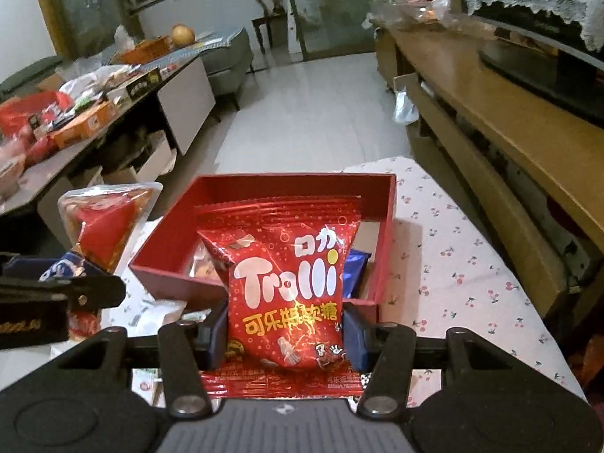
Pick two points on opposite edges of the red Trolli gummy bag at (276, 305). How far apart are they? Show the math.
True size ≈ 7.2 cm
Edge pixels: (275, 367), (278, 198)
Size in pixels = √((278 - 275)² + (367 - 198)²) = 169 px
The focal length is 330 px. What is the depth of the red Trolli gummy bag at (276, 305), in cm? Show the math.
Distance from the camera = focal length × true size / size in pixels = 330 × 7.2 / 169 = 14.1 cm
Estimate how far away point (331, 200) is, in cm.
14.4
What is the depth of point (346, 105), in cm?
148.9
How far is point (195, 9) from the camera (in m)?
3.168
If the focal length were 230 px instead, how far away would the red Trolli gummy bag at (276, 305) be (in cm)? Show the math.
Distance from the camera = focal length × true size / size in pixels = 230 × 7.2 / 169 = 9.8 cm
